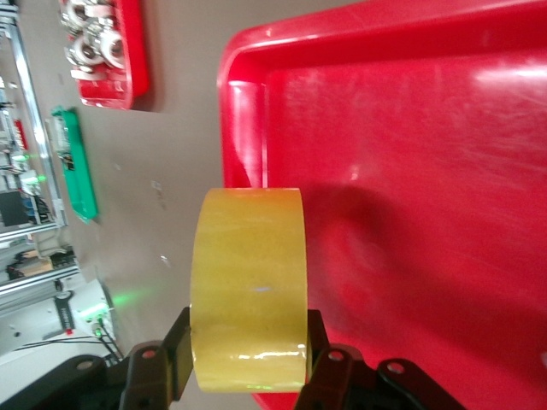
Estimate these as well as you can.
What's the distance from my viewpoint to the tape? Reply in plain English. Seen from the camera, the tape lies at a depth of 138 mm.
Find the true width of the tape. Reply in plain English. The estimated width of the tape is 49 mm.
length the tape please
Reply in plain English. Lengthwise, the tape comes in at around 95 mm.
